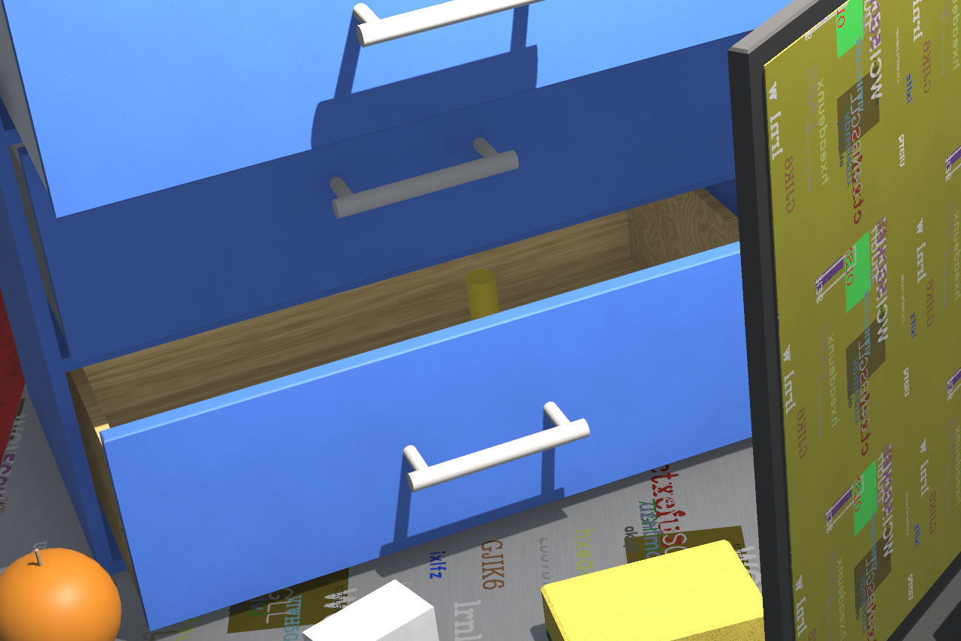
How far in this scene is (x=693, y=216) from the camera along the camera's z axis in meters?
1.395

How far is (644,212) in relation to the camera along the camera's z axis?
147.9 centimetres

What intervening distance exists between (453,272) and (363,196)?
29.5 cm

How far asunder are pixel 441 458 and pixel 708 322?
0.579 feet

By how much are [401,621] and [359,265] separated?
21.7cm

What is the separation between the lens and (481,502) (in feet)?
4.179

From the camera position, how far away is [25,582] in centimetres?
118.9

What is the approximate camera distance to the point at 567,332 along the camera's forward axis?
1242mm

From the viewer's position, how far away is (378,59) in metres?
1.075

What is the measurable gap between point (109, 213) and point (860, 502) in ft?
1.609

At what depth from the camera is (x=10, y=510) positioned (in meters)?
1.371

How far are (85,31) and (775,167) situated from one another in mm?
401

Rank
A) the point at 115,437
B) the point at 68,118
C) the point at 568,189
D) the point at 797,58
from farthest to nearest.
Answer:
the point at 568,189 > the point at 115,437 > the point at 68,118 > the point at 797,58

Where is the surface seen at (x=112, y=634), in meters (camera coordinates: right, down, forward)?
(-0.204, 0.174, 1.206)

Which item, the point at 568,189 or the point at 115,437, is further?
the point at 568,189

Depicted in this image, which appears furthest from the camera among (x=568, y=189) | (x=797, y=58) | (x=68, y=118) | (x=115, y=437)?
(x=568, y=189)

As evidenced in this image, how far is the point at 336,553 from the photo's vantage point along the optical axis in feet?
4.109

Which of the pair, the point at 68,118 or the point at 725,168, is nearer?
the point at 68,118

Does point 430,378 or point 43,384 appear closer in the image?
point 430,378

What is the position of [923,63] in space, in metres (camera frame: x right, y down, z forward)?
(0.167, -0.097, 0.820)

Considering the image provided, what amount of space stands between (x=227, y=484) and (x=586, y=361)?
21.8cm

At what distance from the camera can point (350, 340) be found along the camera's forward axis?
4.849 feet

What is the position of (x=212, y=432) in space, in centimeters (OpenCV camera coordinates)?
(-14.6, 6.1, 118.6)
